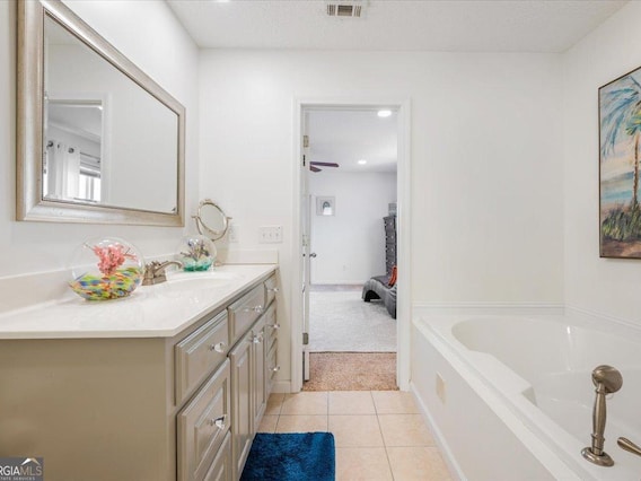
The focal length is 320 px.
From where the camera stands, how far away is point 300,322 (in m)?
2.29

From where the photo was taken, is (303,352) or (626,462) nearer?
(626,462)

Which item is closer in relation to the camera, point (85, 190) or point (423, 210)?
point (85, 190)

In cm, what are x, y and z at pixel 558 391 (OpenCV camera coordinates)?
(136, 86, 178)

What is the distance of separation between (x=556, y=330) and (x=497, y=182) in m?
1.04

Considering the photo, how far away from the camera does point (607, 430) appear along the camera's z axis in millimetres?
1474

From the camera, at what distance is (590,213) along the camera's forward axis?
198 cm

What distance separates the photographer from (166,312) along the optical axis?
3.00 ft

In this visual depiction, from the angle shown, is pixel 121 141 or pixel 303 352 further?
pixel 303 352

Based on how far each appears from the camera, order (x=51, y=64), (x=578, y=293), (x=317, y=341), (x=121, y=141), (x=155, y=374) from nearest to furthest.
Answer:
(x=155, y=374) → (x=51, y=64) → (x=121, y=141) → (x=578, y=293) → (x=317, y=341)

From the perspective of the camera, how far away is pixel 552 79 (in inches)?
86.3

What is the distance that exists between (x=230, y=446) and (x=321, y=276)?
223 inches

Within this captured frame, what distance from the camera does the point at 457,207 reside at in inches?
87.4

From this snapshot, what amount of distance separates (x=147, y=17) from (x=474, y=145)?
6.84 feet

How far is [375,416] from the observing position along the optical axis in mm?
1949

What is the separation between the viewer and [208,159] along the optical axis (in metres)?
2.29

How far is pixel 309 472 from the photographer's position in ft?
4.85

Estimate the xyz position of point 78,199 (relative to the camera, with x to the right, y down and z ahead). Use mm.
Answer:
(-899, -153, 1241)

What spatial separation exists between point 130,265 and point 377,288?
3.81 metres

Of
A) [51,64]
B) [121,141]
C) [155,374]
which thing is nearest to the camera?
[155,374]

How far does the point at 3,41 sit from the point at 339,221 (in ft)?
19.9

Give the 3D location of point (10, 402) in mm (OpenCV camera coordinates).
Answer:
(-709, 372, 771)

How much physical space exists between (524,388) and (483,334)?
0.91m
